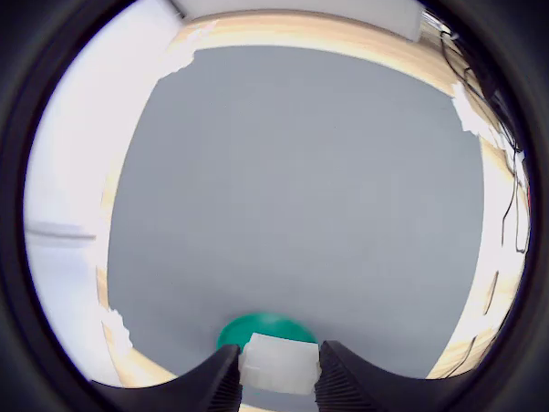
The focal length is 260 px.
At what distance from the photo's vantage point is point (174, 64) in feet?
0.791

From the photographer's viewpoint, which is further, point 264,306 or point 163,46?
point 163,46

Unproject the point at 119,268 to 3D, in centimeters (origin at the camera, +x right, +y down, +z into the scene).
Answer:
(-17.1, 6.7, 21.9)

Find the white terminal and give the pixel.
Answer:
(280, 365)

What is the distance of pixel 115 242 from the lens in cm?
22.3

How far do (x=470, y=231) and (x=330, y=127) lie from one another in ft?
0.560

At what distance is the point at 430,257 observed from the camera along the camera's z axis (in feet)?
0.563

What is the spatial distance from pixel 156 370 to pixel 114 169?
248 millimetres

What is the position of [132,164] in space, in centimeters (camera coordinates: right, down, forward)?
(-15.1, -4.5, 23.0)

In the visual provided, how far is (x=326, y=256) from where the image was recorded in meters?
0.188

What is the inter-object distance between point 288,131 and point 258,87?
0.058 m

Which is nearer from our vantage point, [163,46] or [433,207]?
[433,207]

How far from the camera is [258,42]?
0.225 metres

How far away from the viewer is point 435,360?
0.148 metres

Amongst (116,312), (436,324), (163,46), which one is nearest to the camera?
(436,324)

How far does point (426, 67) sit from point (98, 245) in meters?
0.452

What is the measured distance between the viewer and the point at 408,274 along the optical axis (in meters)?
0.174

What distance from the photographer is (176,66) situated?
0.240 m
